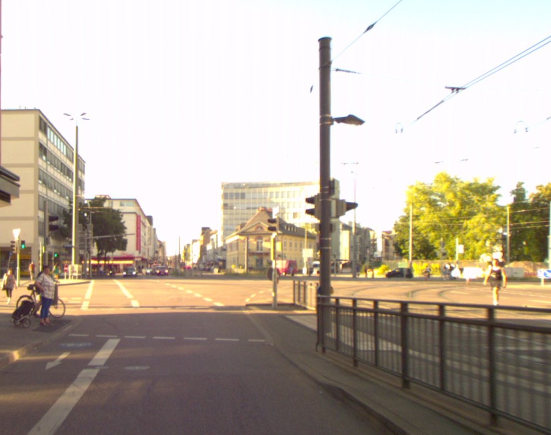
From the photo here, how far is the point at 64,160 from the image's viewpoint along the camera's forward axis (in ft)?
207

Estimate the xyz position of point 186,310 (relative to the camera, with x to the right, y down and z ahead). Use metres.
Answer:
(-3.43, 3.48, 17.23)

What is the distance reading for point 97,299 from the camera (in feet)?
69.8

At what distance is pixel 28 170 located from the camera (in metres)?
50.4

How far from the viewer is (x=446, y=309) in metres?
19.8

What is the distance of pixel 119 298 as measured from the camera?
2197 cm

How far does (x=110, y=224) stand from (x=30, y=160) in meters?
15.3

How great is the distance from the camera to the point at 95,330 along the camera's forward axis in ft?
38.7

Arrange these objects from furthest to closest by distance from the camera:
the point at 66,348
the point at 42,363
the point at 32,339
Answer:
the point at 32,339 → the point at 66,348 → the point at 42,363

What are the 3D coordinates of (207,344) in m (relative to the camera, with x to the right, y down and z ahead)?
(-1.51, 2.72, 9.86)

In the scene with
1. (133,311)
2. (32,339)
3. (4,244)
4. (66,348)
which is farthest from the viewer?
(4,244)

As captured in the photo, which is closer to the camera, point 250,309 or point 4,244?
point 250,309

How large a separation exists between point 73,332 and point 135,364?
14.9ft

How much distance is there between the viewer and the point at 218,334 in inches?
447

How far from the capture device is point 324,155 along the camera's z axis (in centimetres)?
1108

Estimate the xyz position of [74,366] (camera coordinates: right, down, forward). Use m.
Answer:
(-3.46, 2.54, 7.37)

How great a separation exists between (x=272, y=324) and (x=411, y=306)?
10005 mm

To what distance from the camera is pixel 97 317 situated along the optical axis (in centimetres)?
1462

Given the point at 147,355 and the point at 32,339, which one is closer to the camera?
the point at 147,355

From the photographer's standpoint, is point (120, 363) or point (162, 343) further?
point (162, 343)

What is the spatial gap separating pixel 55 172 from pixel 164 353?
5659cm

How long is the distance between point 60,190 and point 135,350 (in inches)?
2258

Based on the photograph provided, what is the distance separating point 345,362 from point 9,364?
17.5ft
